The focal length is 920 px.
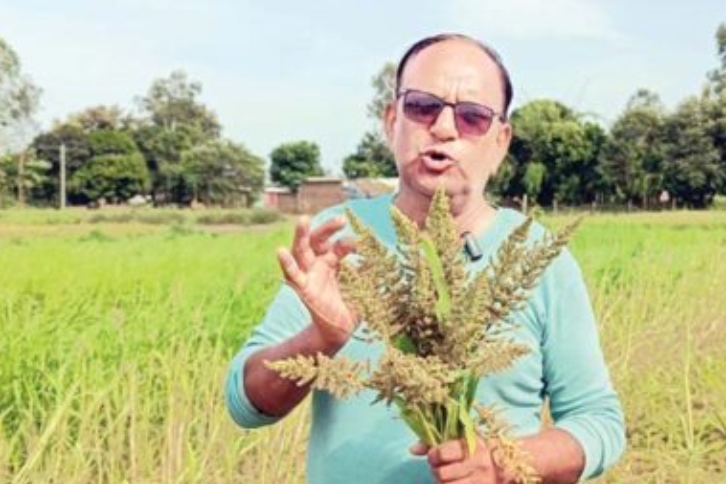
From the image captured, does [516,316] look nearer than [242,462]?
Yes

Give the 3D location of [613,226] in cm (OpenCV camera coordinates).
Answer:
(413, -26, 1485)

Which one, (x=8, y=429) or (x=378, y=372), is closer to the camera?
(x=378, y=372)

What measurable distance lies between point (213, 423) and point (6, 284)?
10.6 feet

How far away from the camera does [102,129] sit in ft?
182

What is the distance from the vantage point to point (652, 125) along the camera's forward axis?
3748 cm

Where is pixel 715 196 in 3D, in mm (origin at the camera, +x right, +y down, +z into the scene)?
(14676, -1930, 37375)

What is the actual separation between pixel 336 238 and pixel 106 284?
425 cm

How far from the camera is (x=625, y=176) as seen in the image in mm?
38193

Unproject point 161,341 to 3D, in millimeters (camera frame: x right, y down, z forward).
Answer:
(-688, 343, 3182)

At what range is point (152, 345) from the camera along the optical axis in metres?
3.06

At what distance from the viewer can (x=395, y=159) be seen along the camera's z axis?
1.23m

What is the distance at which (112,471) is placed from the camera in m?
2.21

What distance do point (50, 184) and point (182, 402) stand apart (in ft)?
163

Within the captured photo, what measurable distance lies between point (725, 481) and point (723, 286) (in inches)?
147

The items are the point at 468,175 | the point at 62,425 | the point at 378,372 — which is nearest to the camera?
the point at 378,372

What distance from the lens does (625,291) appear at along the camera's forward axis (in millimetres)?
5688

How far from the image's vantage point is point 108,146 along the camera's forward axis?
52040mm

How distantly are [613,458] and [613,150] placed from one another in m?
38.8

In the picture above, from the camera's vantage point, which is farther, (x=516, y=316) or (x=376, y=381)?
(x=516, y=316)

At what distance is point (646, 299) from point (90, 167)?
4801 centimetres

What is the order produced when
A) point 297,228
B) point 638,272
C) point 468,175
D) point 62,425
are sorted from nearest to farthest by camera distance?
point 297,228
point 468,175
point 62,425
point 638,272

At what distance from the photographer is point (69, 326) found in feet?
11.6
